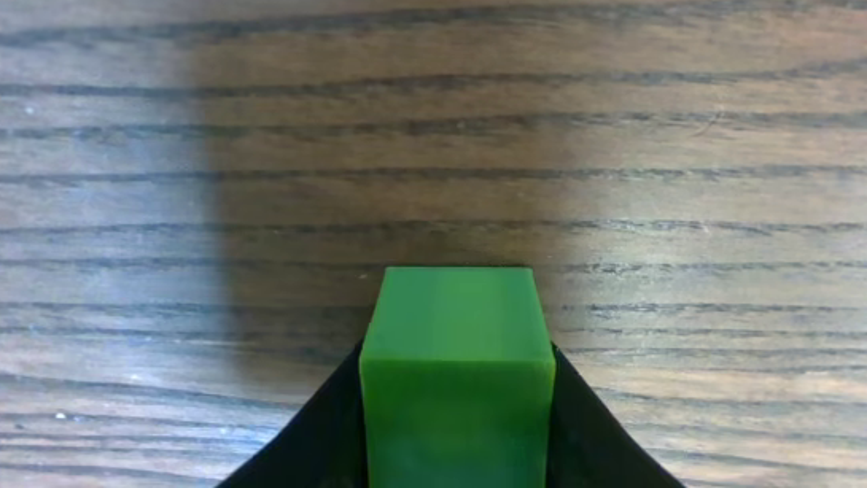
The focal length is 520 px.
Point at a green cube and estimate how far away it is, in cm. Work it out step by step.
Pixel: (458, 361)
Edge pixels: (361, 377), (554, 377)
Apparent size = 554 - 361 = 193 px
Physical size ≈ 2.6 cm
Depth = focal length · physical size / apparent size = 520 · 2.6 / 193 = 7.0 cm
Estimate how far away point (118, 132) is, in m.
0.09
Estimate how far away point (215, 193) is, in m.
0.09
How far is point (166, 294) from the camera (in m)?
0.10
